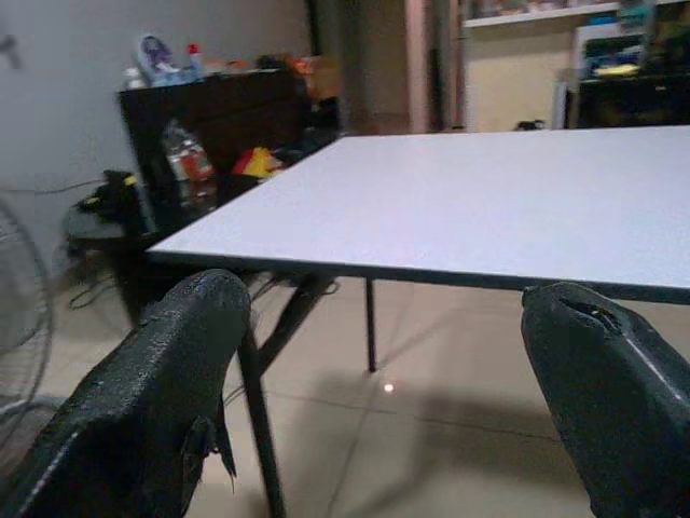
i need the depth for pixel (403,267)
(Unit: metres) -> 0.41
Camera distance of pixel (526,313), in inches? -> 4
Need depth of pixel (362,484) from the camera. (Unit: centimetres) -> 89
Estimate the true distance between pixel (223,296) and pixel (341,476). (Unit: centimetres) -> 93
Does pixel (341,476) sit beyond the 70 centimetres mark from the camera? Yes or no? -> Yes.
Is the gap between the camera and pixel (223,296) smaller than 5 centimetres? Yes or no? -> No.
